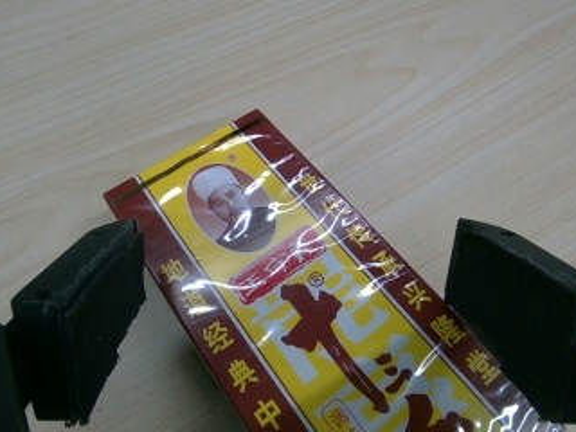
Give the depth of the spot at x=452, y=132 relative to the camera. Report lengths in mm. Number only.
164
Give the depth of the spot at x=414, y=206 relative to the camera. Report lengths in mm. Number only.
146
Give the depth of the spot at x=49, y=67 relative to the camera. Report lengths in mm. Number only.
176
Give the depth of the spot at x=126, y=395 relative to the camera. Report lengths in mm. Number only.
113
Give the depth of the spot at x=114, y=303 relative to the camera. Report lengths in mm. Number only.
75
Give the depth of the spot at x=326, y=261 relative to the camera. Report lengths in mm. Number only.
109
